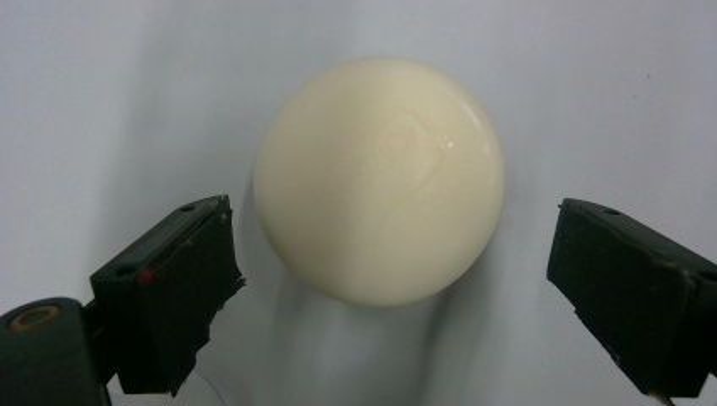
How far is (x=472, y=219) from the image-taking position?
91 millimetres

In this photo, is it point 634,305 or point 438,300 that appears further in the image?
point 438,300

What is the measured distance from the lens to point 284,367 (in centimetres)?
13.0

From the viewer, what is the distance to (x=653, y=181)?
126 mm

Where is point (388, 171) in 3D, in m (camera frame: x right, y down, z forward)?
(0.007, -0.008, 0.090)

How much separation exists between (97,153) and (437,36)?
12.9 cm

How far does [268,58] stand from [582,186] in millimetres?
119

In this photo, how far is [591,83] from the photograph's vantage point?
12.7 centimetres

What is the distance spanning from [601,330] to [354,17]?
119mm

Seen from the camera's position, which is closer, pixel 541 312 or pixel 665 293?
pixel 665 293

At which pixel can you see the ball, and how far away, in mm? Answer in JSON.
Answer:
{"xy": [379, 178], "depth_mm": 90}

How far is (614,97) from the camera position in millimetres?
126

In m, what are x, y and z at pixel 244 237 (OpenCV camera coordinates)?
(-0.041, 0.012, 0.130)

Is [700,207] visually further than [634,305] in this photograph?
Yes

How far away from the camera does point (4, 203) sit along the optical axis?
0.13 metres

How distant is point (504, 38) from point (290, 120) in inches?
3.32

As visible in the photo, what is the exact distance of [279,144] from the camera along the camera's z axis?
0.09 metres

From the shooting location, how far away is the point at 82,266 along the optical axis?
0.13 meters
